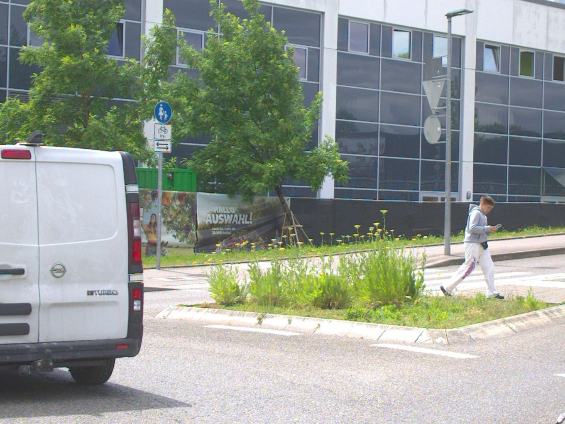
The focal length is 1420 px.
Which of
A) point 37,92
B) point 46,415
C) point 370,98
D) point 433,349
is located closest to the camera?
point 46,415

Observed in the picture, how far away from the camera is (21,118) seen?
33.5 metres

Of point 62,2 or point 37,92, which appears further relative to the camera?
point 37,92

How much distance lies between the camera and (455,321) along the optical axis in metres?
16.5

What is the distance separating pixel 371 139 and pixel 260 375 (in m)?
38.0

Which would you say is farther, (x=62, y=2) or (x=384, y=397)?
(x=62, y=2)

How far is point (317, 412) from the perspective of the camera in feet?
34.6

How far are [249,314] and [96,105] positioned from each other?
55.2ft

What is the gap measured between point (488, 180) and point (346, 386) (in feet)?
145

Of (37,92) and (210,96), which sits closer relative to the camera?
(210,96)

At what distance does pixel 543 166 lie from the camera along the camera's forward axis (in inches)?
2283

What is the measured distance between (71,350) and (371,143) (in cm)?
4029

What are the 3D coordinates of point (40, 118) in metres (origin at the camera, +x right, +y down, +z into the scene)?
(-5.77, -2.20, 33.91)

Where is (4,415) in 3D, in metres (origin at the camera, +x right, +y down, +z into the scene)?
(-1.96, 1.42, 10.01)

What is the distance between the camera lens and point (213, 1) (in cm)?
4498

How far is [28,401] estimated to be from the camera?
10.8 metres

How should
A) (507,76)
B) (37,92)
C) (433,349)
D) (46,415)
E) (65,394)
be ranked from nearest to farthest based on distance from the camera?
(46,415) → (65,394) → (433,349) → (37,92) → (507,76)

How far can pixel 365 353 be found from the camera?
1460 cm

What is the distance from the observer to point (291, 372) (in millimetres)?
12914

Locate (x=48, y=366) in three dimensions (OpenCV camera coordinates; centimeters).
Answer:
(-170, 111, 1031)

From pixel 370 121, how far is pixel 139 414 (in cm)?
4059

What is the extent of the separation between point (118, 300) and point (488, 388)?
11.0ft

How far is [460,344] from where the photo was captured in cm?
1524
